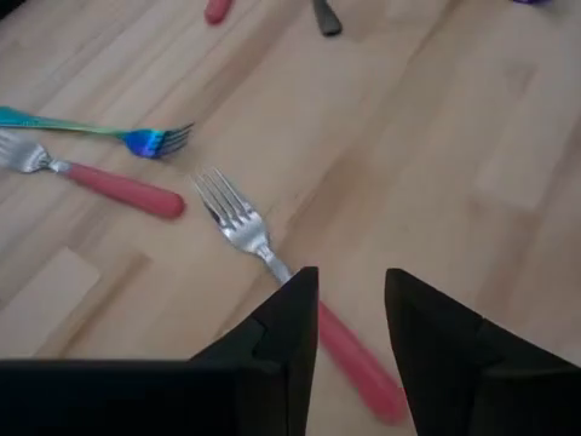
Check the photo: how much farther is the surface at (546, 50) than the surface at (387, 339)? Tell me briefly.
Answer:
The surface at (546, 50) is farther by 78 millimeters.
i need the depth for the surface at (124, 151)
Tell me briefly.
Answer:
Maybe 323 millimeters.
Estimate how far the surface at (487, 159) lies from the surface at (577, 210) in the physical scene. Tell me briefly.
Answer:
Roughly 68 millimeters in a straight line.
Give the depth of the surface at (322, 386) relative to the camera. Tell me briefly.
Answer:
The depth is 226 millimeters.
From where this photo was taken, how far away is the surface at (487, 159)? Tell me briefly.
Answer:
Roughly 274 millimeters.
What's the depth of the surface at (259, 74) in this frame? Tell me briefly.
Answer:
The depth is 340 millimeters.
